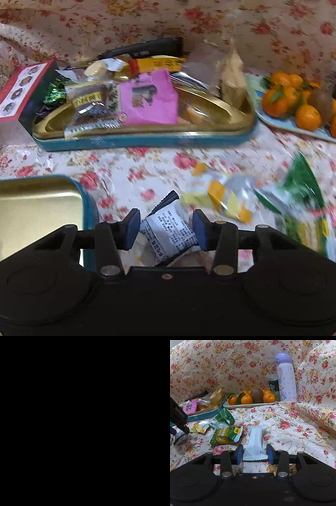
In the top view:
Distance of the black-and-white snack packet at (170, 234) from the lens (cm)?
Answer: 13.7
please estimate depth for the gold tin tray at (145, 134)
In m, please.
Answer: 0.206
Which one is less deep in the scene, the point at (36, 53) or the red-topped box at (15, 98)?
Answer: red-topped box at (15, 98)
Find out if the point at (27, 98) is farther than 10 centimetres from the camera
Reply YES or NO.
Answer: YES
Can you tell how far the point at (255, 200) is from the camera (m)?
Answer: 0.172
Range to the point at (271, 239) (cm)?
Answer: 8.0
